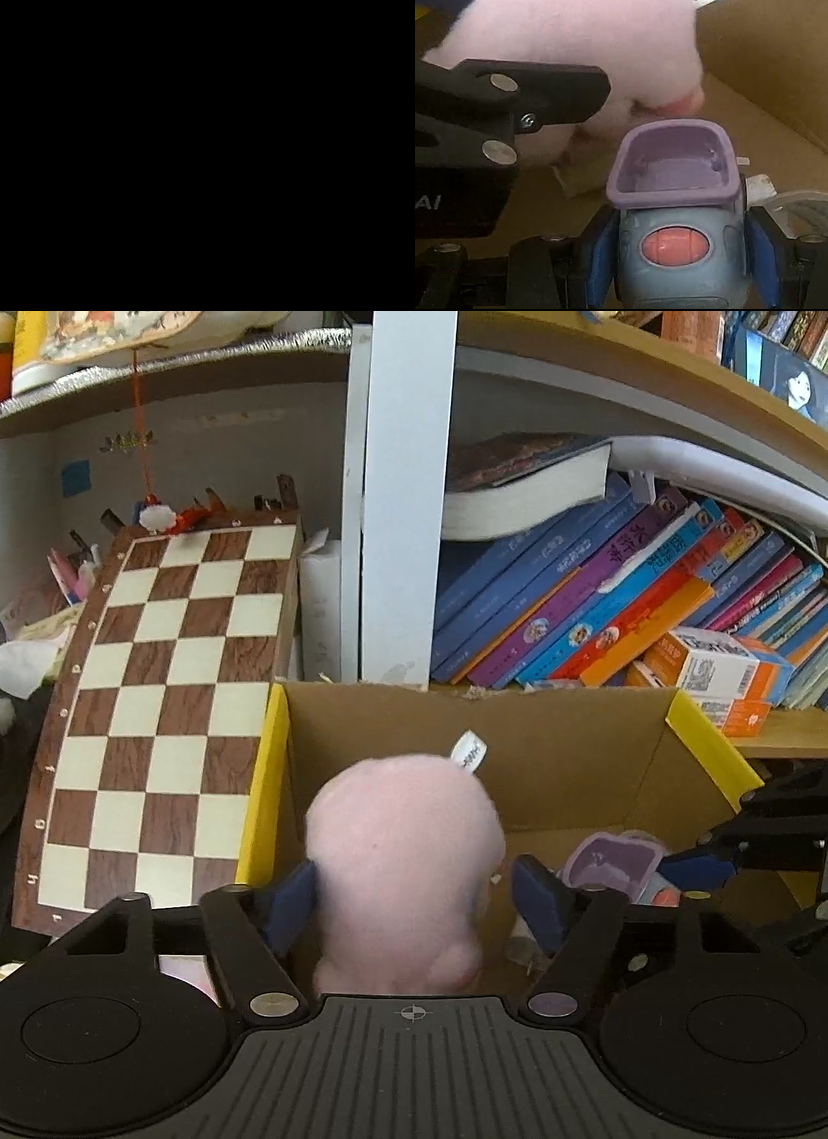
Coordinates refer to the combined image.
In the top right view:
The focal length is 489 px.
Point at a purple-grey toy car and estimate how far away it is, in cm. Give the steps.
Pixel: (677, 248)
Edges: (620, 226), (743, 219)
Apparent size = √((743 − 620)² + (226 − 219)²) = 123 px
Actual size ≈ 3.0 cm
Depth = focal length × actual size / apparent size = 489 × 3.0 / 123 = 11.9 cm
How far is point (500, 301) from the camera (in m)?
0.084
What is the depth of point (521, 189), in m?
0.242
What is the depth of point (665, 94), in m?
0.189
